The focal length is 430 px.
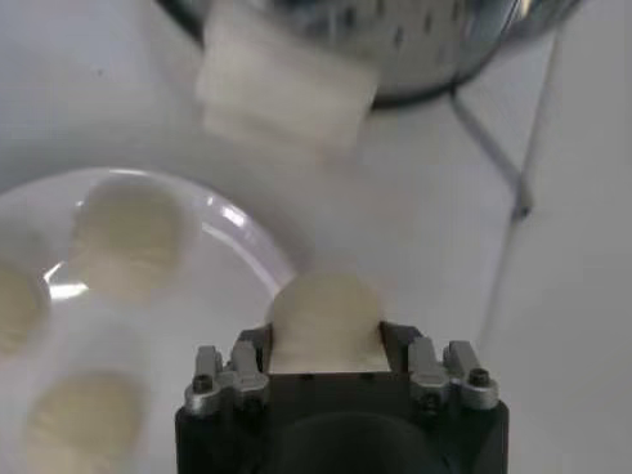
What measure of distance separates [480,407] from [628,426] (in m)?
0.444

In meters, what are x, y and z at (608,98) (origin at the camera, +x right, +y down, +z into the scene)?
(0.323, -0.153, 0.465)

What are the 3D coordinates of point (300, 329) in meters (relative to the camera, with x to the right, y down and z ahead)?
(-0.008, 0.051, 0.233)

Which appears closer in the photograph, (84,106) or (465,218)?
(84,106)

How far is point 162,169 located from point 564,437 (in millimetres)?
467

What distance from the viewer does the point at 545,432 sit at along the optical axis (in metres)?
0.415

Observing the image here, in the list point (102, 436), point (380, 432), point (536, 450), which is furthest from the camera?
point (536, 450)

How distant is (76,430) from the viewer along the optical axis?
31.6cm

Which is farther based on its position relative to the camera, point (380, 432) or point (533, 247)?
point (533, 247)

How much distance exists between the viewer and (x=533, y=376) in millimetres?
412

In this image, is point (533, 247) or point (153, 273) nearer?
point (153, 273)

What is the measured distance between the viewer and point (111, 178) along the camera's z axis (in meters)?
0.320

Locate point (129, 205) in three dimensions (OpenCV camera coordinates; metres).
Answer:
(-0.146, -0.025, 0.331)

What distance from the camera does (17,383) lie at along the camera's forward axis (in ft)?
1.030

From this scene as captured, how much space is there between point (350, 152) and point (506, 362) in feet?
0.865

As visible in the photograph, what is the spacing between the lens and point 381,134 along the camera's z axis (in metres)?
0.410

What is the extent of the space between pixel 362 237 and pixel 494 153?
0.175 m

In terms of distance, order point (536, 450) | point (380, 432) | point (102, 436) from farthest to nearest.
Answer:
point (536, 450), point (102, 436), point (380, 432)

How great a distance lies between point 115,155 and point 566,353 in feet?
1.530

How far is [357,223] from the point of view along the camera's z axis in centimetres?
39.9

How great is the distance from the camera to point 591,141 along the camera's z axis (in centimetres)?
45.8

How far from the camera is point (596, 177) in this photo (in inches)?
17.95

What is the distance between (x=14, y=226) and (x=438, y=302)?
36.5 centimetres
